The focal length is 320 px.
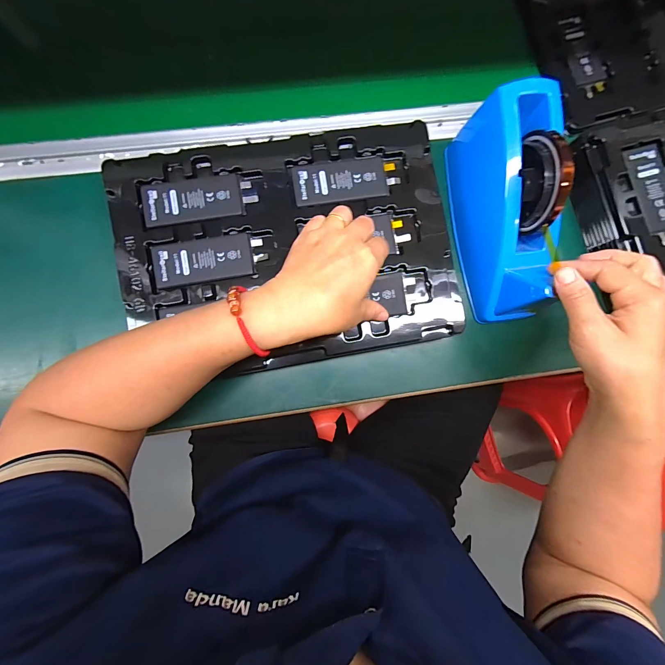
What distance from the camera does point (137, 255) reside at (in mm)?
313

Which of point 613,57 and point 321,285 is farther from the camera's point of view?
point 613,57

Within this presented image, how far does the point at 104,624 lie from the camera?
0.17m

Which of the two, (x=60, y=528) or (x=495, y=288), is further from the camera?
(x=495, y=288)

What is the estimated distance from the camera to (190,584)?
0.681ft

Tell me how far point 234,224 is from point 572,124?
1.377 ft

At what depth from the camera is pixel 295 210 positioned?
1.063 ft

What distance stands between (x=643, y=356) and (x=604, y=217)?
0.690ft

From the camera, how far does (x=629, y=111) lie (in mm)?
394

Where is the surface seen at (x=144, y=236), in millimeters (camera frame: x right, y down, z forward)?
(-184, -94, 314)

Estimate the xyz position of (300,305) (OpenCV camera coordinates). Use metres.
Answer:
(-0.023, -0.019, 0.232)

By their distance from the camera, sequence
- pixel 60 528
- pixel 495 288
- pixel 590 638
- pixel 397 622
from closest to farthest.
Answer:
pixel 60 528
pixel 397 622
pixel 590 638
pixel 495 288

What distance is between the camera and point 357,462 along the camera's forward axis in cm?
42.3

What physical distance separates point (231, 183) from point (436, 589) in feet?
1.30

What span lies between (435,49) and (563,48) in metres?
0.20

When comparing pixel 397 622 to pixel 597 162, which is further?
pixel 597 162

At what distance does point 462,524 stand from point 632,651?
2.287 feet

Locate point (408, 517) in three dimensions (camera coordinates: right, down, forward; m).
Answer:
(0.077, 0.186, 0.322)

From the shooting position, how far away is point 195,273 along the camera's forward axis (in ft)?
1.05

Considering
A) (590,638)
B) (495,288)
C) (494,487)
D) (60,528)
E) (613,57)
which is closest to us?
(60,528)

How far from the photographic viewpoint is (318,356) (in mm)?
336

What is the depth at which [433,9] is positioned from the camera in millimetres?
478

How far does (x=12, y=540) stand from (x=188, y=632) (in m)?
0.11
